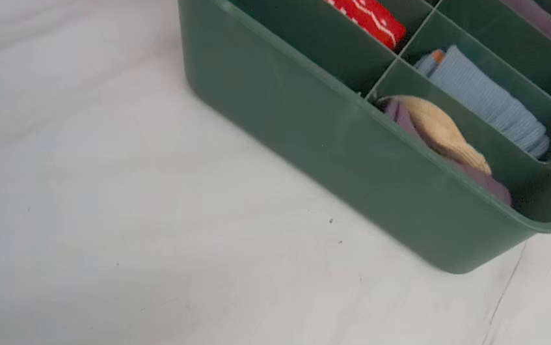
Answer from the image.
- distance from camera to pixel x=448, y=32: 277 mm
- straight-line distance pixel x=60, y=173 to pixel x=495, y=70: 260 mm
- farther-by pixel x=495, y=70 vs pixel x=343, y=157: 41 mm
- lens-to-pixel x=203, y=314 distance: 227 mm
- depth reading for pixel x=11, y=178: 250 mm
